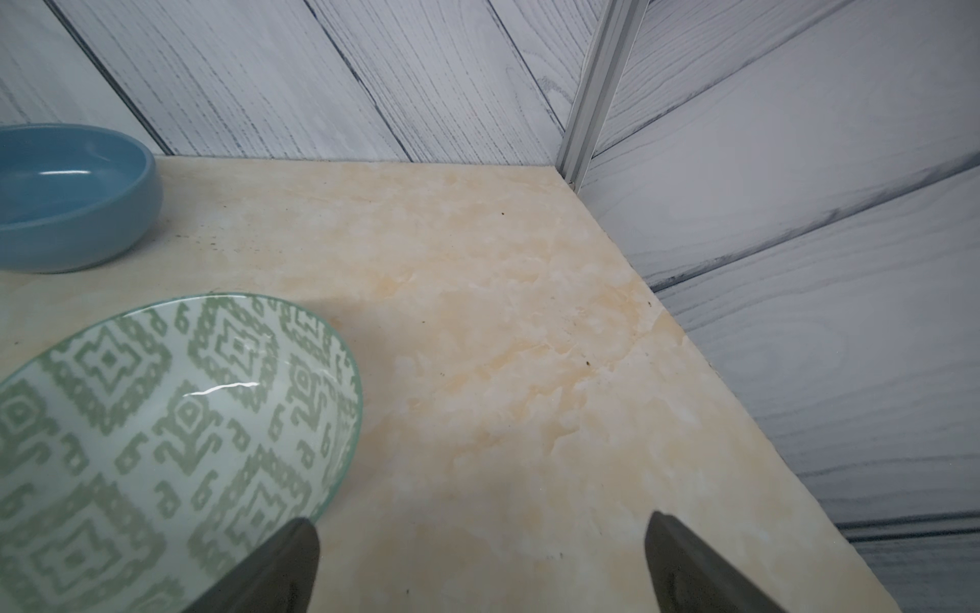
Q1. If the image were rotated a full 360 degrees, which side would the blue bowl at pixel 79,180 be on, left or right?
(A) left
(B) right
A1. A

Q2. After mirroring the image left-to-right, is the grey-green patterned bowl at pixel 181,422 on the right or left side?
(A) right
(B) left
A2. A

